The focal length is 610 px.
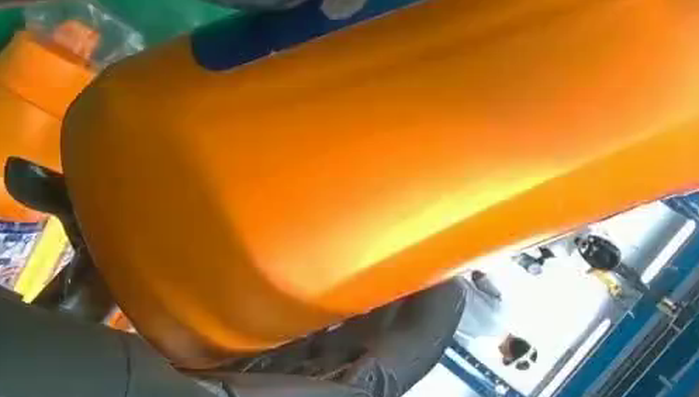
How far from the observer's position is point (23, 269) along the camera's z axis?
0.327m

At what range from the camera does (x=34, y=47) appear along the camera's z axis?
11.09 inches

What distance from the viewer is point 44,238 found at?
328mm

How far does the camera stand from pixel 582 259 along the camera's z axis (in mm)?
3430
